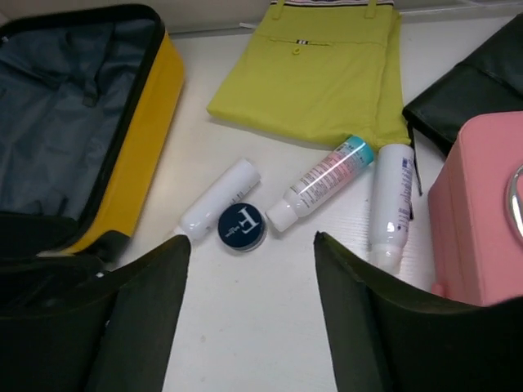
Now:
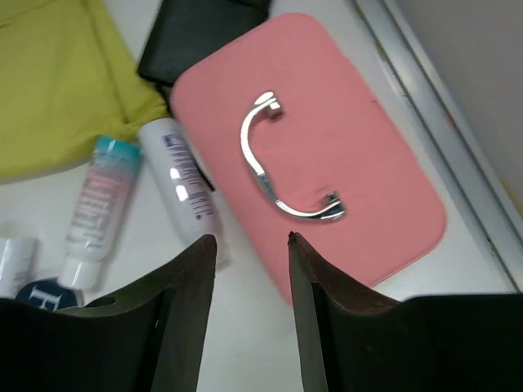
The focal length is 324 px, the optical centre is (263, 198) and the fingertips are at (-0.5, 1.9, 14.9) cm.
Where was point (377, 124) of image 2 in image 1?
out of view
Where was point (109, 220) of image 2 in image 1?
[325, 193]
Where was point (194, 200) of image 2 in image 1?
[402, 214]
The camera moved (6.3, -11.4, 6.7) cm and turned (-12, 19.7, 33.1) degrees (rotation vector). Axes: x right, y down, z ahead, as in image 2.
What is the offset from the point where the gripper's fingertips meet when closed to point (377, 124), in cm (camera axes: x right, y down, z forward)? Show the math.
In image 1: out of view, so can't triangulate
Estimated depth ~ 21.4 cm
Right of the camera = (x - centre x) * depth / focal length = (377 - 263) * 21.4 / 324 = 7.5 cm
Down from the camera = (y - centre y) * depth / focal length = (124 - 198) * 21.4 / 324 = -4.9 cm
From the fingertips = (right, down, depth) - fingertips = (7.5, -4.9, 21.4) - (-0.5, 1.9, 14.9) = (8.0, -6.8, 6.5) cm
Would the fingertips close on that exact spot? no
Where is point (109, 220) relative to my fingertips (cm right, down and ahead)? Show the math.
In image 1: (325, 193)
Lens distortion: small
Without the rotation = (325, 193) rotated by (12, -19.7, -33.1) degrees = (185, 125)
Shift in y = 125 - 220 = -95 px
Pixels from centre = 125 - 198 = -73 px
Depth = (focal length * move down - pixels from centre * move ahead) / shift = (324 * (-11.4) - (-73) * 6.7) / (-95) = (-3693.6 - (-489.1)) / (-95) = -3204.5 / (-95) = 33.7 cm
Right of the camera = (x - centre x) * depth / focal length = (109 - 263) * 33.7 / 324 = -16.0 cm
Down from the camera = (y - centre y) * depth / focal length = (220 - 198) * 33.7 / 324 = 2.3 cm
From the fingertips = (right, down, depth) - fingertips = (-16.0, 2.3, 33.7) - (-0.5, 1.9, 14.9) = (-15.5, 0.4, 18.8) cm
Would the fingertips close on that exact spot? no
